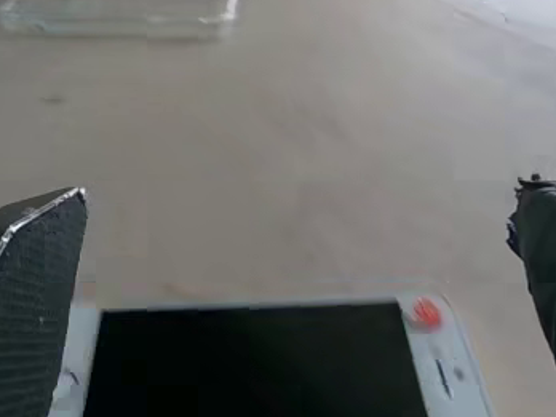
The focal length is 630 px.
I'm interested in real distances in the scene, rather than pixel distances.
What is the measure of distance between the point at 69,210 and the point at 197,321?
0.10 metres

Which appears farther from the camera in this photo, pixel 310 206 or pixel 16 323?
pixel 310 206

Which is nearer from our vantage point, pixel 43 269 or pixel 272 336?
pixel 43 269

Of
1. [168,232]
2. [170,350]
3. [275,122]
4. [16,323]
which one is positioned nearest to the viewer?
[16,323]

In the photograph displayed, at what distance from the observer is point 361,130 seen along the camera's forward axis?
25.5 centimetres

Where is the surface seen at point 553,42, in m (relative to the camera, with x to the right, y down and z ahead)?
(0.134, -0.081, 0.306)

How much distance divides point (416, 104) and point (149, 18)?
14.9cm

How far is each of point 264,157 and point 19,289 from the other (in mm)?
172

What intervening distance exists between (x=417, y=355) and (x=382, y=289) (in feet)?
0.08

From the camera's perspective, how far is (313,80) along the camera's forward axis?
0.919 feet

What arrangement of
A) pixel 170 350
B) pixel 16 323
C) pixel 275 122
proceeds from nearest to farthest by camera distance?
pixel 16 323 → pixel 170 350 → pixel 275 122

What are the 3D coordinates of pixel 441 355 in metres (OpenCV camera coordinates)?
(0.045, 0.040, 0.178)

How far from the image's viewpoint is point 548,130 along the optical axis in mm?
256

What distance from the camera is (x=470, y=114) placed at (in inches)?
10.33

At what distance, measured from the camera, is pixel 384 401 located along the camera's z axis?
0.17 m

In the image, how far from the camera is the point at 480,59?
29.4 centimetres

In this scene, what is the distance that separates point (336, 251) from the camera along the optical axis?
208mm

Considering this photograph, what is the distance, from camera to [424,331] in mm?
184

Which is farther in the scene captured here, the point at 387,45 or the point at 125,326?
the point at 387,45

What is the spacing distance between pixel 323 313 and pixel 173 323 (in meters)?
0.04

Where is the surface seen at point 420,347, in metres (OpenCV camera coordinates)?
(0.039, 0.038, 0.180)

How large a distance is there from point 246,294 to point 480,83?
15.4 centimetres

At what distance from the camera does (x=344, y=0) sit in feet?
1.11
